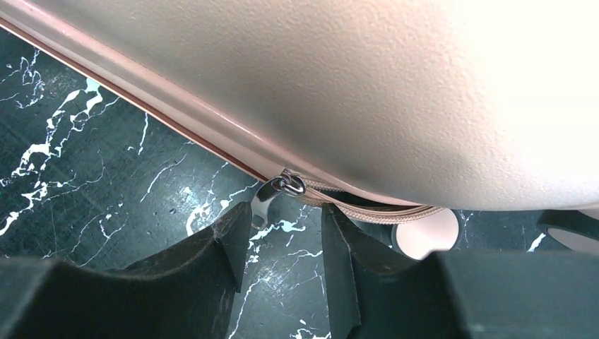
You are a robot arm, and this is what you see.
Is the small round peach stud at (425,236) or point (232,94) the nearer one? Use a full sentence.
In the comparison between the small round peach stud at (425,236) and point (232,94), the closer to the camera is point (232,94).
How far into the scene is point (33,182), counting from the camera? I need it in centimeters. Use a full sentence.
From where the picture was taken, point (33,182) is about 23.9 centimetres away.
Can you tell me whether point (254,222) or point (357,92) is closer to the camera? Use a full sentence.
Of point (254,222) and point (357,92), the shallower in depth is point (357,92).
Need to know if point (345,254) is further from the camera than point (50,242). Reply YES or NO.
NO
the camera and point (232,44) more than 4 centimetres apart? Reply YES or NO.
YES
How distant is the small round peach stud at (425,236) from point (345,254)? I need it in centimeters. Use a full sentence.
From point (345,254) to the small round peach stud at (425,236) it is 22.2 centimetres.
